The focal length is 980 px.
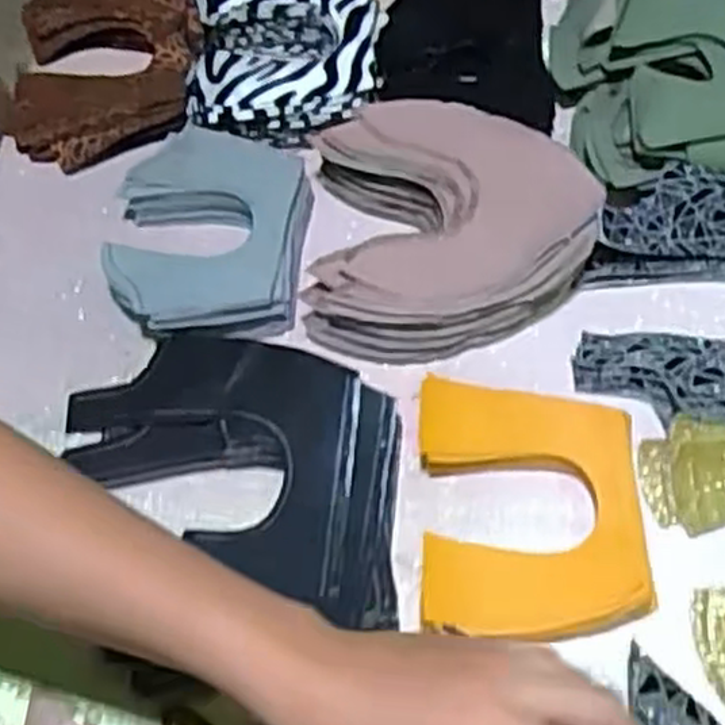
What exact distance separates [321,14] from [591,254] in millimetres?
284

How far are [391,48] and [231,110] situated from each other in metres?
0.154

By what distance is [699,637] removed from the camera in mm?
535

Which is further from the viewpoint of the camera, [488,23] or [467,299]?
[488,23]

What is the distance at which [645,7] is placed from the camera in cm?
70.2

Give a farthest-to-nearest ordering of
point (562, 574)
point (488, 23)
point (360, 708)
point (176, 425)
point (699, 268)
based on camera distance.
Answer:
point (488, 23) → point (699, 268) → point (176, 425) → point (562, 574) → point (360, 708)

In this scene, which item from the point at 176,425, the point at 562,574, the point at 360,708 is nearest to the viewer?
the point at 360,708

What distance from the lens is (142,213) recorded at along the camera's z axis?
68.5 cm

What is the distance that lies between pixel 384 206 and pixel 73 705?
37.3 cm

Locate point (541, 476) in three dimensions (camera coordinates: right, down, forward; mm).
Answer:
(109, 69, 596)

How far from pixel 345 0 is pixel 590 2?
18.3 cm

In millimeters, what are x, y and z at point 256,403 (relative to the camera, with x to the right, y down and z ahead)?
(-63, 24, 585)

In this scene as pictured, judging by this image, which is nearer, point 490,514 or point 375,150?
point 490,514

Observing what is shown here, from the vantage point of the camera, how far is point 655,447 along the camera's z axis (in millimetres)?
582

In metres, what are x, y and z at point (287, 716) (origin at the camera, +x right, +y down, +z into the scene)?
(-0.027, 0.127, 0.356)

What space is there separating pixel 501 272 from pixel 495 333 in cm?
4.1

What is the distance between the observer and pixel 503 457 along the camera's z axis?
58.0 cm

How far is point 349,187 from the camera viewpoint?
688 mm

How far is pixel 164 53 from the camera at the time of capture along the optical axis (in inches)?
29.34

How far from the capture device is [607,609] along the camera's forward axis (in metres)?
0.531

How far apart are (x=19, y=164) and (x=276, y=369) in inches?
10.78

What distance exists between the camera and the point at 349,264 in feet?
1.993

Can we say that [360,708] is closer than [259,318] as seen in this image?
Yes
